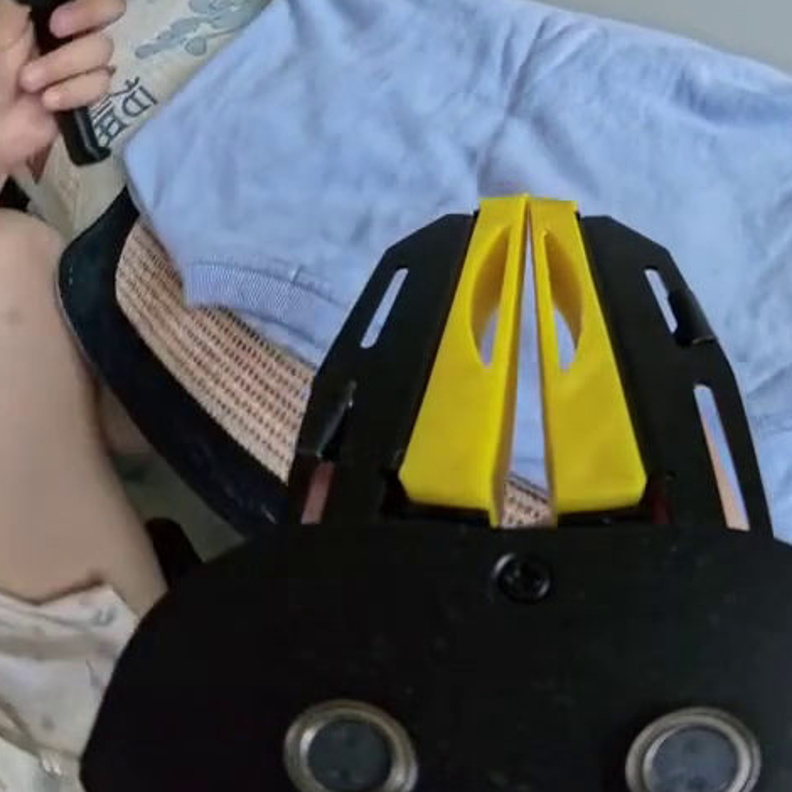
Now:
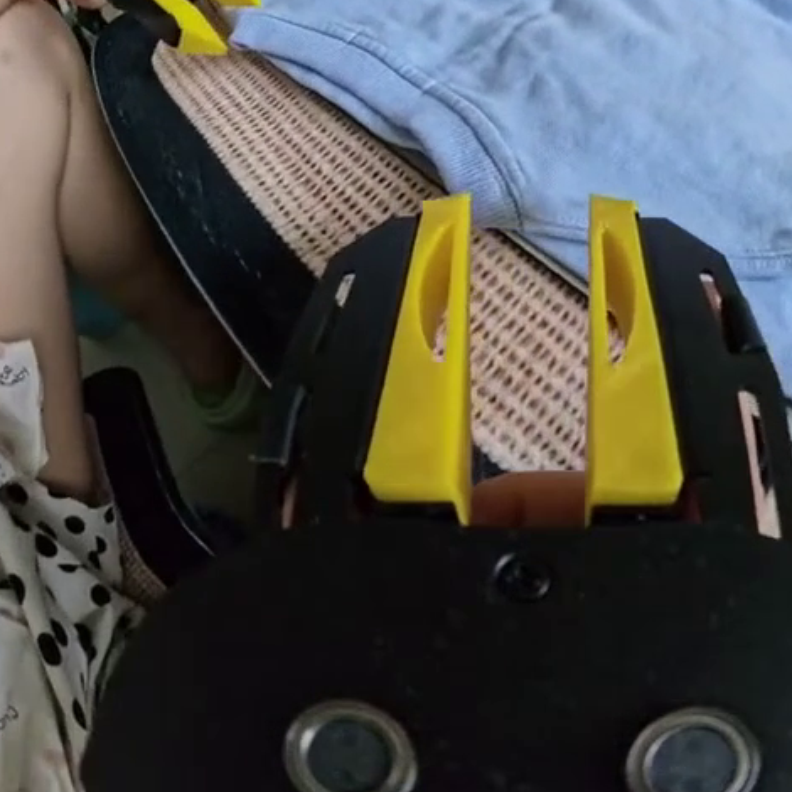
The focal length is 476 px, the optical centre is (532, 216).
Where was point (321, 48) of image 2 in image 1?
[269, 294]
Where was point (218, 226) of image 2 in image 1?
[236, 486]
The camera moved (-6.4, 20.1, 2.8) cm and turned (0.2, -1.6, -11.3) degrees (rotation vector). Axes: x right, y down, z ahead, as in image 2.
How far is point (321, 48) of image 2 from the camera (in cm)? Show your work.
In image 1: (269, 294)
Lens distortion: too large to triangulate
Estimated depth ≈ 44.4 cm
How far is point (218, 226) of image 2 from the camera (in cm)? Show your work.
In image 1: (236, 486)
Lens distortion: too large to triangulate
Estimated depth ≈ 36.0 cm
